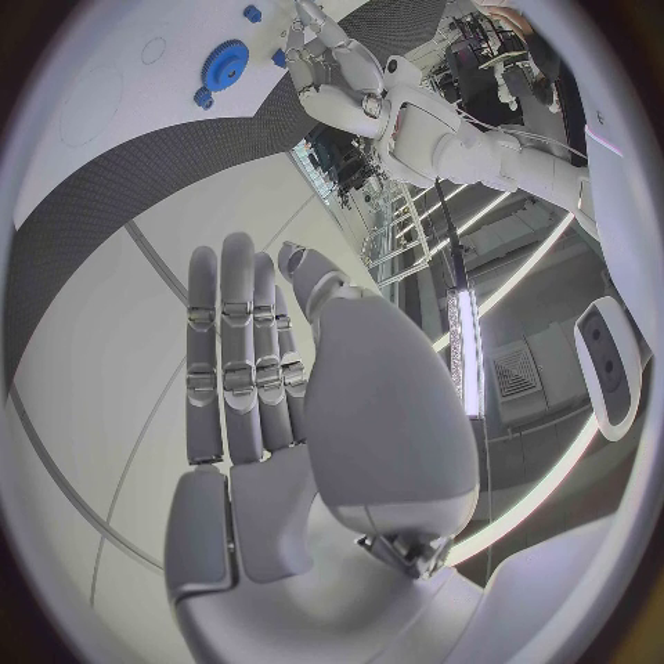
From the viewpoint of this photo, the surface at (213,147) is 252 mm away.
From the viewpoint of this photo, the surface at (298,176) is 1227 mm away.
The scene depth at the surface at (295,230) is 1251 mm.
The actual distance between the surface at (464,296) and the surface at (288,133) is close to 734 mm.
Out of the surface at (464,296) and the surface at (303,188), closest to the camera is the surface at (464,296).
The scene depth at the surface at (206,145) is 233 mm.
